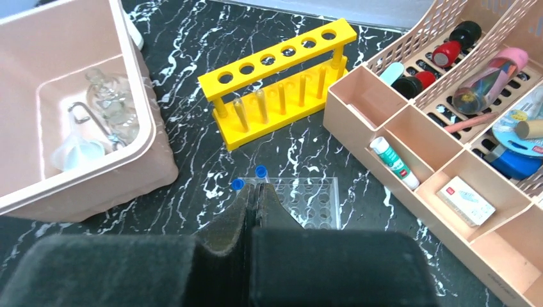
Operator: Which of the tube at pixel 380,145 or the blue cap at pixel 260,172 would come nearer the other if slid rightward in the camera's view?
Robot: the blue cap
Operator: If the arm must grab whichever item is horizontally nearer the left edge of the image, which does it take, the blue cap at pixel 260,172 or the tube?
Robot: the blue cap
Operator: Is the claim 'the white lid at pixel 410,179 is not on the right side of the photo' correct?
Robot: no
